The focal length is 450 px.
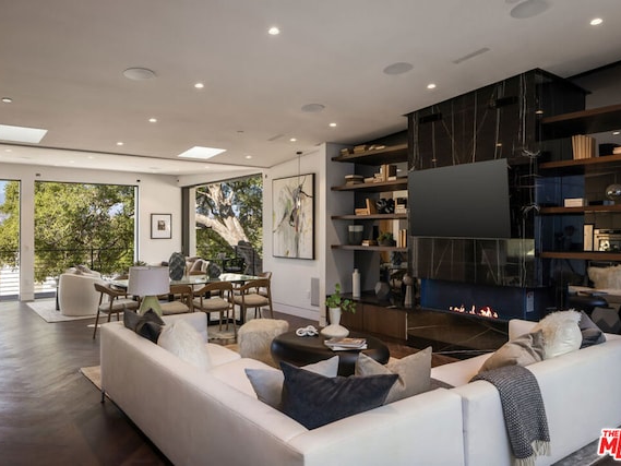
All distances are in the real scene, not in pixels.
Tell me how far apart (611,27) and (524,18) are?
79 cm

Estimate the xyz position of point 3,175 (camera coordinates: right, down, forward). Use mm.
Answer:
(-6323, -1193, 9167)

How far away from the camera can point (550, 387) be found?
2501 mm

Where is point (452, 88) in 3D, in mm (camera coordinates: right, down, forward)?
(1420, -1444, 4550)

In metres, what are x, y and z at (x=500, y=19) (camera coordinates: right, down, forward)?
(1.26, -1.42, 3.02)

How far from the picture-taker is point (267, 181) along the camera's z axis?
8789 millimetres

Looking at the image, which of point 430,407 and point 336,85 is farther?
point 336,85

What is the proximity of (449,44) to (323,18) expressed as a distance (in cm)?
107

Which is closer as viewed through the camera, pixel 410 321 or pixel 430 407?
pixel 430 407

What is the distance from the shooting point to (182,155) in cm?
791

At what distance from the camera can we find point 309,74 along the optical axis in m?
4.00

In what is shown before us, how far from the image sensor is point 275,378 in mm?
2144

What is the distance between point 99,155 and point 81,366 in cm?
461

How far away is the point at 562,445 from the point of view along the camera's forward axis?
8.53ft

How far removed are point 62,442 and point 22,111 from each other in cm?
373

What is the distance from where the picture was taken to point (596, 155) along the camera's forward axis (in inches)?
163

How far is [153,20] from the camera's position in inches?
114

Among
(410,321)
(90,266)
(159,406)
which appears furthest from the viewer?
(90,266)

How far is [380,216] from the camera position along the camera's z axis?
20.3 ft

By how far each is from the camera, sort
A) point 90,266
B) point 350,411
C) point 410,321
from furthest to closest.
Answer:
point 90,266 > point 410,321 > point 350,411

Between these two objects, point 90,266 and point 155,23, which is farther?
point 90,266

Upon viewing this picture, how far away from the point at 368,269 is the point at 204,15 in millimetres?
4852

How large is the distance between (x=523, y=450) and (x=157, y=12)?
3.21 metres
